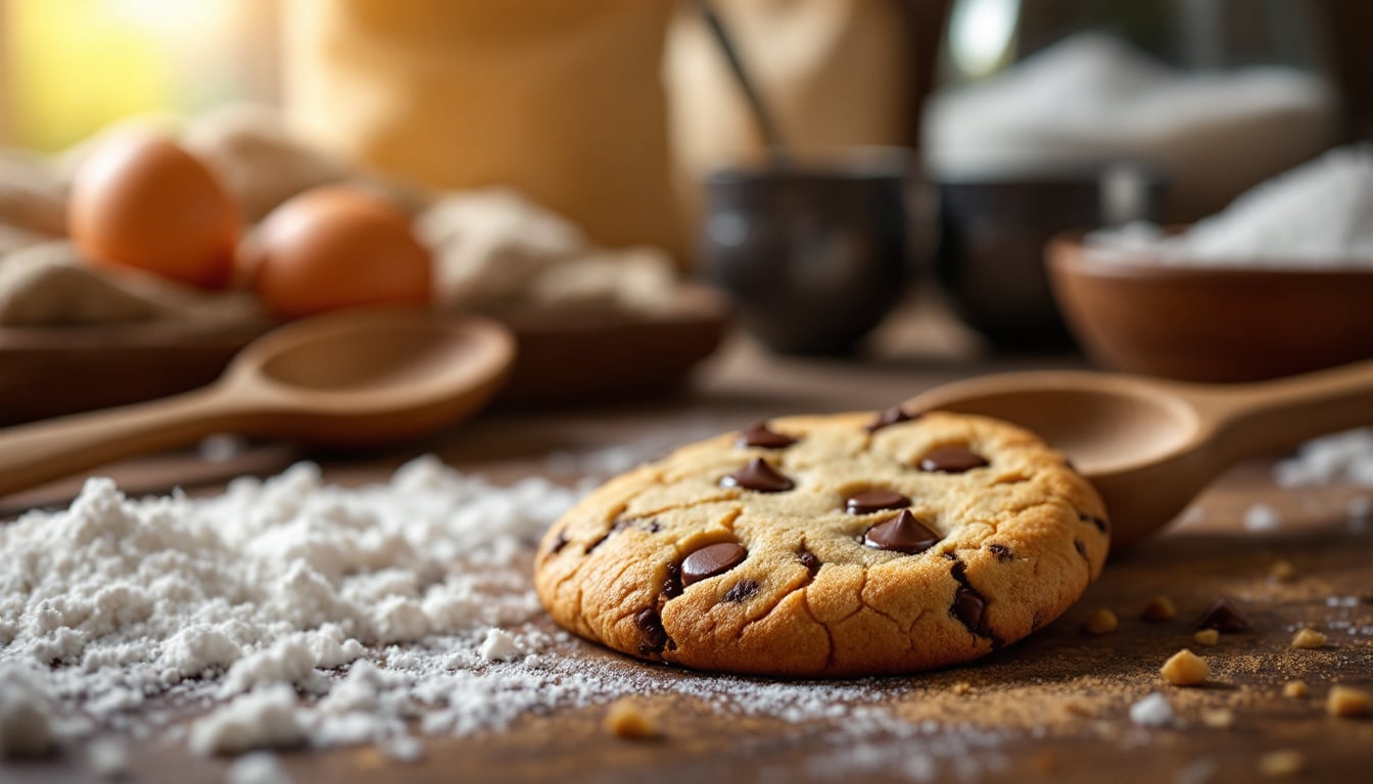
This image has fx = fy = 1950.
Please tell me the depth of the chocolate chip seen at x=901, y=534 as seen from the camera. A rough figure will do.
I'd estimate 33 cm.

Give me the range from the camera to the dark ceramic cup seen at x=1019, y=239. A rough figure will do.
Approximately 53 cm.

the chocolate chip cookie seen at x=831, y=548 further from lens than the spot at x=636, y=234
No.

